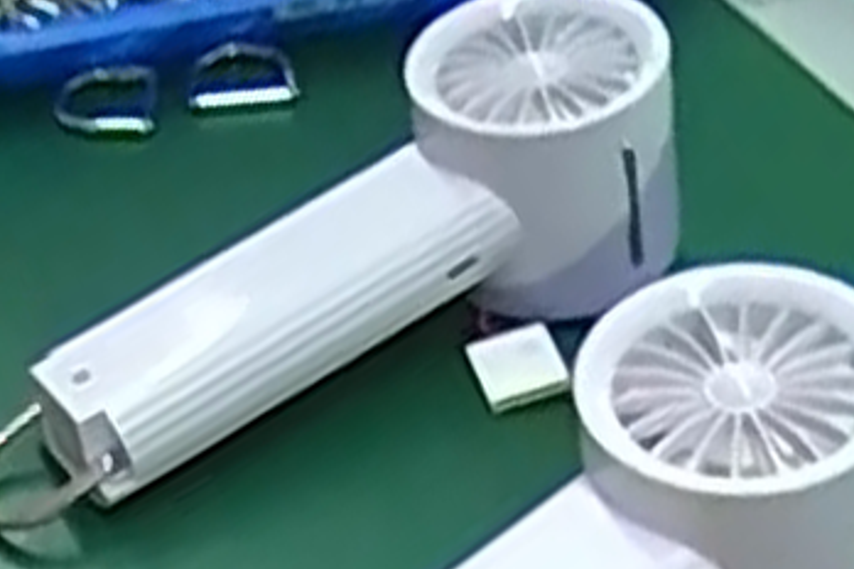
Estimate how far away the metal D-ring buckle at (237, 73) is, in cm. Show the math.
Edge pixels: (186, 100), (299, 88)
True size ≈ 3.4 cm
Apparent size = √((299 − 186)² + (100 − 88)²) = 114 px
Focal length ≈ 1820 px
Depth = focal length × true size / apparent size = 1820 × 3.4 / 114 = 54.3 cm
